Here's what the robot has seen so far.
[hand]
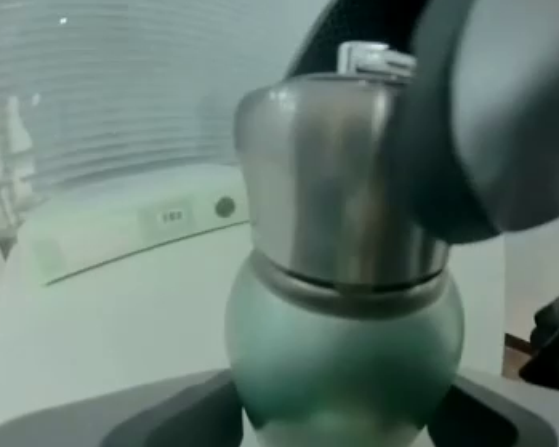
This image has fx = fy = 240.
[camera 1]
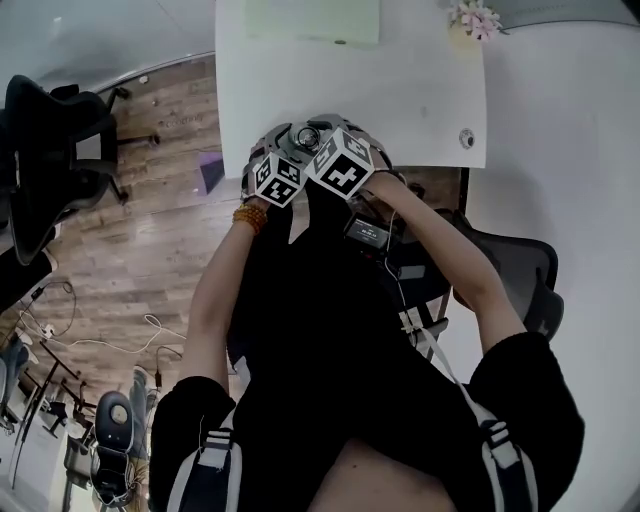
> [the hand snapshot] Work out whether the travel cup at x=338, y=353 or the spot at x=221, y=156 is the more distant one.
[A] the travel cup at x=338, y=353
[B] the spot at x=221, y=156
B
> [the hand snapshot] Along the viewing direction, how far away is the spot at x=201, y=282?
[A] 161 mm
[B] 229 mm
B
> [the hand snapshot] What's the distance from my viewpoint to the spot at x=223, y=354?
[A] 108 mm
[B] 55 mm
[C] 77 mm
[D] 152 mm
D
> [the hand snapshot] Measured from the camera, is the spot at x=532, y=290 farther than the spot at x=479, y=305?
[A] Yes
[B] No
A
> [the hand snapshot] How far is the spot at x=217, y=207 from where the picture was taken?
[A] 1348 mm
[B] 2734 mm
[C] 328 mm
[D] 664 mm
C
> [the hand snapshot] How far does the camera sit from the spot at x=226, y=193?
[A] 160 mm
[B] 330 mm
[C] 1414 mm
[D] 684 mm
B
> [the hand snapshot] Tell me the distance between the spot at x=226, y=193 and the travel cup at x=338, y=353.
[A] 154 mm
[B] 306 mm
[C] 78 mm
B
